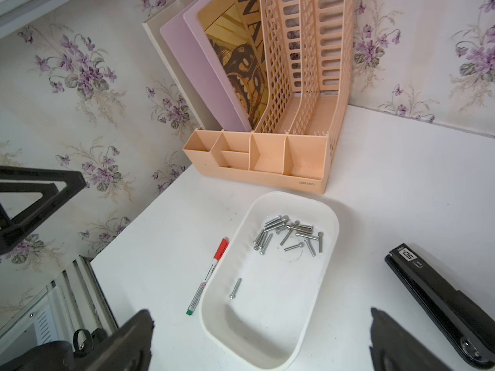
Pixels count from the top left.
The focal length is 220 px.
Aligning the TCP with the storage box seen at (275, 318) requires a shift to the right.
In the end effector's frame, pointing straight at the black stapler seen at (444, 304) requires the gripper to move down.
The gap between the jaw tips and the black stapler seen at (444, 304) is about 0.296 m.
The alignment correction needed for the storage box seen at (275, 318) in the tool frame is 0.031 m to the right and 0.234 m down.
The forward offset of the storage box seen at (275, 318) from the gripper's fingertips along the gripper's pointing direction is 0.175 m.
